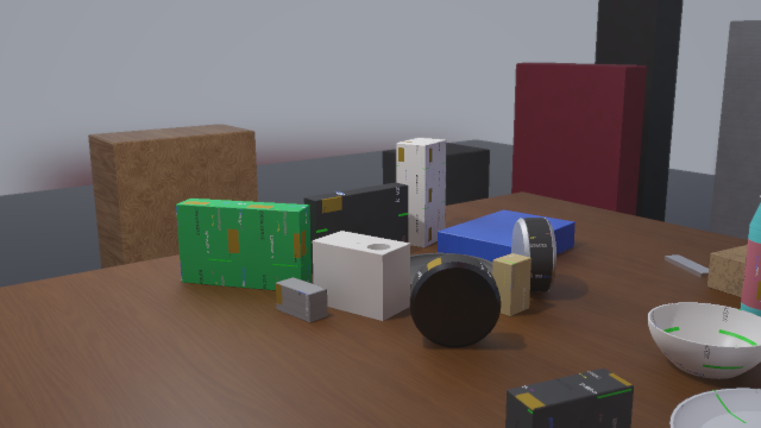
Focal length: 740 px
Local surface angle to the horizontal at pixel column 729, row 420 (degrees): 0°
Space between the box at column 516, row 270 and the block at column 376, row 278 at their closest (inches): 3.5 inches
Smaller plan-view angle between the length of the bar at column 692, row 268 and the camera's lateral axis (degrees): 77°
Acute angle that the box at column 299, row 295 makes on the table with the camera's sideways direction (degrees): 44°
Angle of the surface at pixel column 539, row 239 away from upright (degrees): 40°
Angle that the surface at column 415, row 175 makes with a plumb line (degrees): 0°
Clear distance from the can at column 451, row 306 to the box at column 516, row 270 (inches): 2.2 inches
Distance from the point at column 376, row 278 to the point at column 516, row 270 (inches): 5.8 inches
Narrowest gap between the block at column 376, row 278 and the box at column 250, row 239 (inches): 1.3 inches
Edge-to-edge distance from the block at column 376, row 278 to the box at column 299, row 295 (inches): 0.7 inches
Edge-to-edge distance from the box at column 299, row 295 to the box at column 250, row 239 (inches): 1.4 inches
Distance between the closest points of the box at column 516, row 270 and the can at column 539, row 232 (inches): 0.5 inches
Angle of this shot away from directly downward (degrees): 77°
